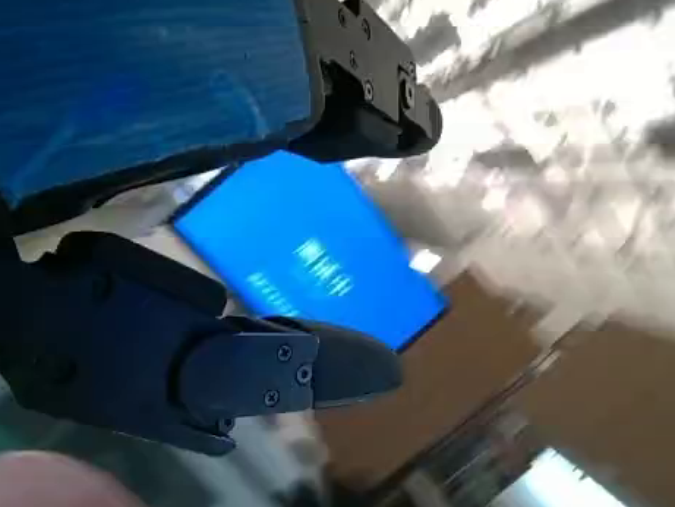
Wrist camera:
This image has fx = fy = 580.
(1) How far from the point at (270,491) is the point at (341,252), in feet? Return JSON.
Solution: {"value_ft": 1.8}
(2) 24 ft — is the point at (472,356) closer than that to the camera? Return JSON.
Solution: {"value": true}
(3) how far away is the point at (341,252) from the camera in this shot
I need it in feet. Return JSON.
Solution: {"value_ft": 4.3}
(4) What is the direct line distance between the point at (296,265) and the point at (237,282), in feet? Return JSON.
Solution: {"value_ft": 0.4}
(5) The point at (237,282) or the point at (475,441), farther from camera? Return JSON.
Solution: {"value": "point at (475,441)"}
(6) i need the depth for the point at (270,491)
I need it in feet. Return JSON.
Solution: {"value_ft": 3.6}
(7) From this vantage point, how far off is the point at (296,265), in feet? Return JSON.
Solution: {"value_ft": 4.2}
